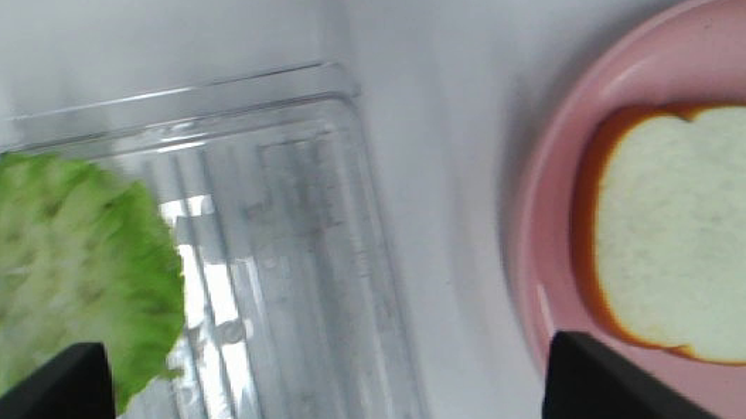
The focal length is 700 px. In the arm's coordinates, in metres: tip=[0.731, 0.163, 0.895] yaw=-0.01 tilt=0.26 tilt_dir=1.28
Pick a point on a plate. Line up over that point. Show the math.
Plate: at (709, 48)
Where the gripper would land: (286, 235)
Error right in the image: about 0.165 m
Error up in the image: about 0.077 m
Image right, in the arm's axes = (cos(yaw), sin(yaw)) = (cos(-0.01), sin(-0.01)) = (1.000, -0.010)
Image up, in the arm's axes = (-sin(yaw), cos(yaw)) = (0.010, 1.000)
Move = error right * image right + error up * image up = 0.165 * (1.000, -0.010) + 0.077 * (0.010, 1.000) = (0.166, 0.075) m
New position = tip + move = (0.731, 0.163) + (0.166, 0.075) = (0.897, 0.238) m
Length of the move = sqrt(0.166^2 + 0.075^2) = 0.182 m
Lined up to begin with (within 0.02 m)? 0.182 >= 0.02, so no
